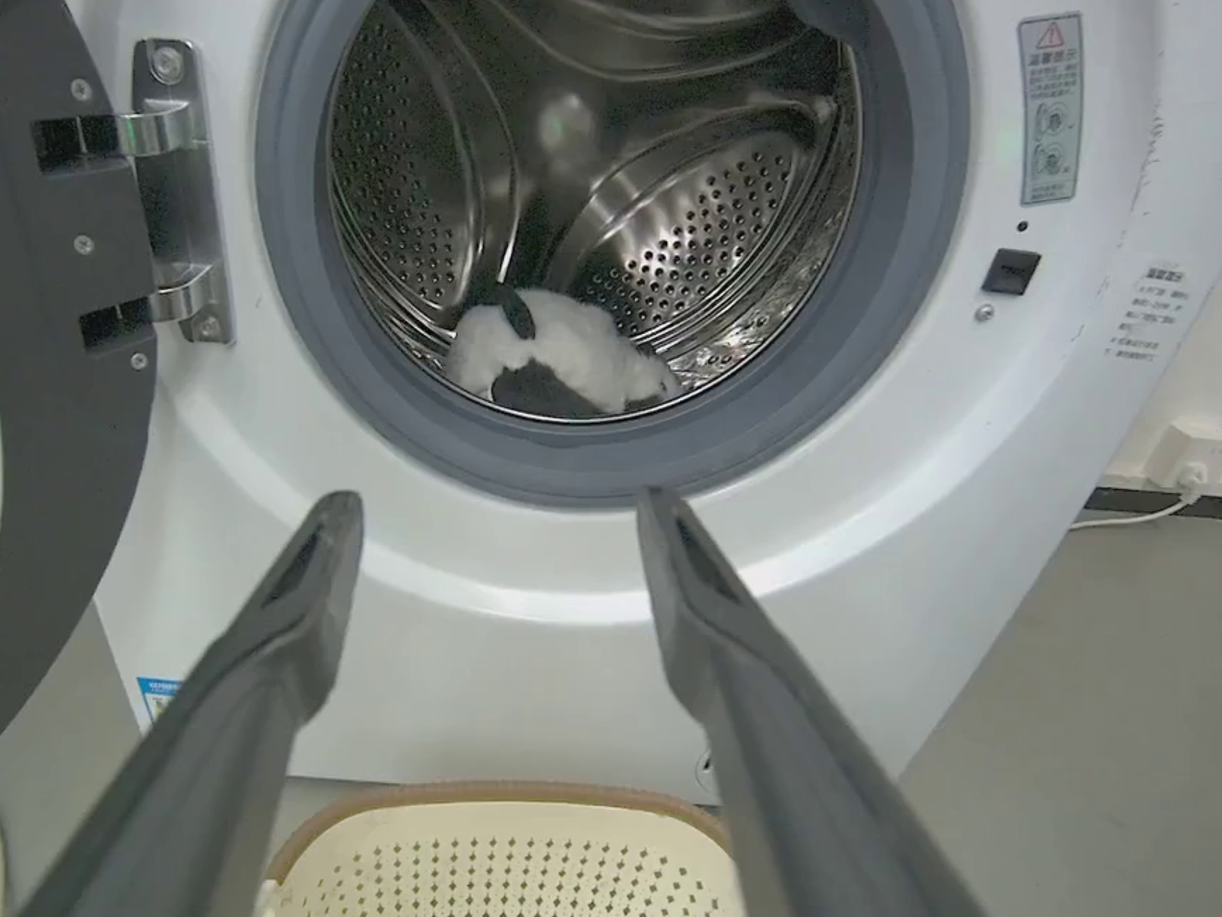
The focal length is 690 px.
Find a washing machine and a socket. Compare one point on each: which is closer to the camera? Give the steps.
Washing machine: pixel (68, 240), depth ≈ 26.8 cm
Socket: pixel (1201, 444), depth ≈ 95.1 cm
Depths: 26.8 < 95.1
Closer: washing machine
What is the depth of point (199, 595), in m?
0.450
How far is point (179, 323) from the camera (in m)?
0.365
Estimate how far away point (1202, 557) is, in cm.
95.2
